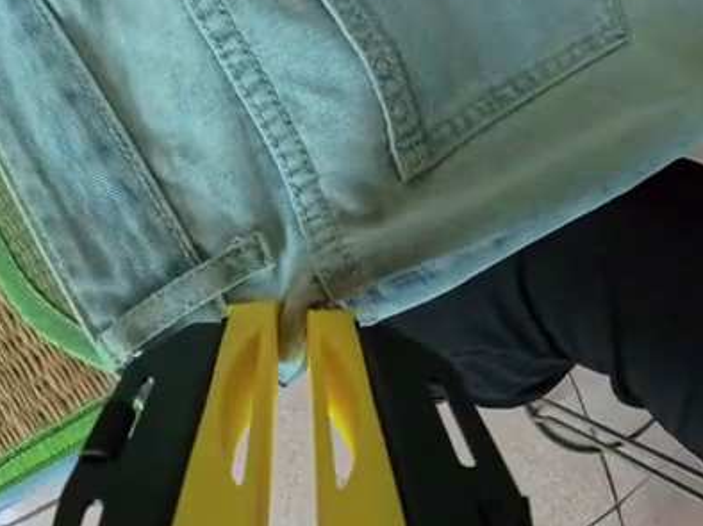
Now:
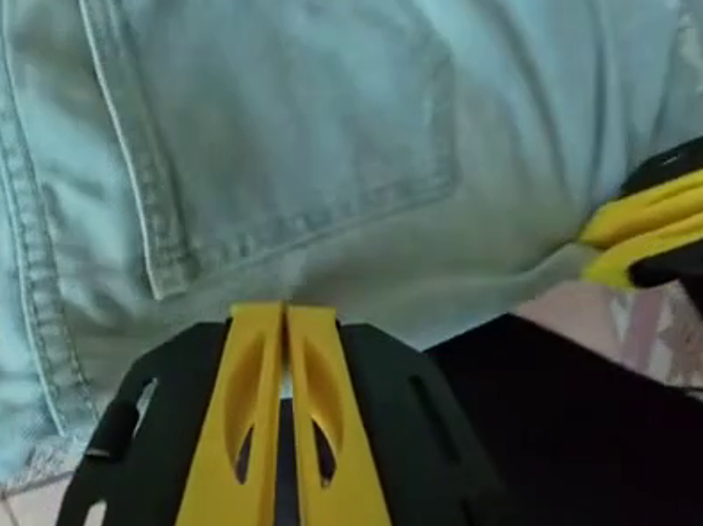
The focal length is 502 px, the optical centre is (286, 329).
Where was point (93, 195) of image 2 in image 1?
[333, 94]
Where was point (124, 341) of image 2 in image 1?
[380, 227]
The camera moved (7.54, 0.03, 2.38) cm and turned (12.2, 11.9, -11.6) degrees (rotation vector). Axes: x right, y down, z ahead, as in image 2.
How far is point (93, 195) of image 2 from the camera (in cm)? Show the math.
Match in image 1: (333, 94)
Lens distortion: too large to triangulate
Depth by eye ≈ 20.4 cm
